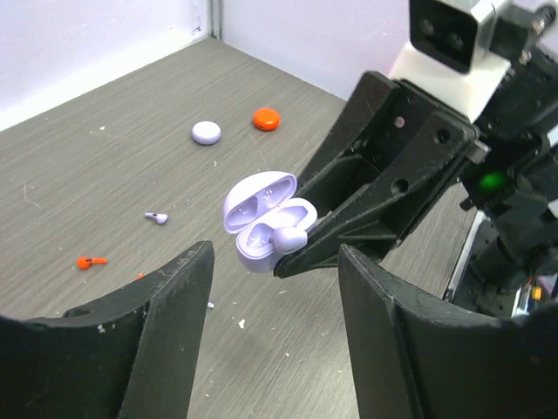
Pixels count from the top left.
As far as I can tell, the charging case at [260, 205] is 7 inches from the camera.
